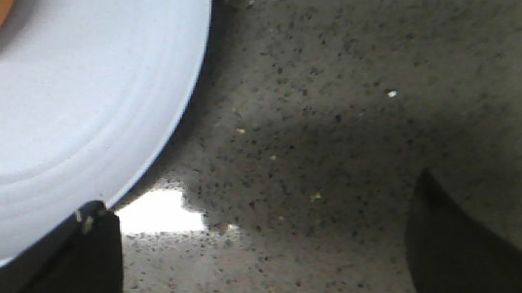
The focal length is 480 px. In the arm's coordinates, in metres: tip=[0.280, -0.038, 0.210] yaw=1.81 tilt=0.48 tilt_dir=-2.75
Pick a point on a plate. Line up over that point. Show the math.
Plate: at (89, 101)
Going straight down, the gripper lands at: (279, 196)
Offset right in the picture: about -0.085 m
Offset up in the picture: about 0.045 m
Picture right, in the arm's axes = (cos(yaw), sin(yaw)) = (cos(1.81), sin(1.81)) = (-0.237, 0.972)
Picture up, in the arm's axes = (-sin(yaw), cos(yaw)) = (-0.972, -0.237)
Move = offset right * picture right + offset up * picture up = -0.085 * (-0.237, 0.972) + 0.045 * (-0.972, -0.237) = (-0.024, -0.093) m
Target = tip + move = (0.280, -0.038) + (-0.024, -0.093) = (0.256, -0.131) m
Length of the move = sqrt((-0.024)^2 + (-0.093)^2) = 0.096 m
Already lined up (within 0.02 m)? 0.096 >= 0.02, so no
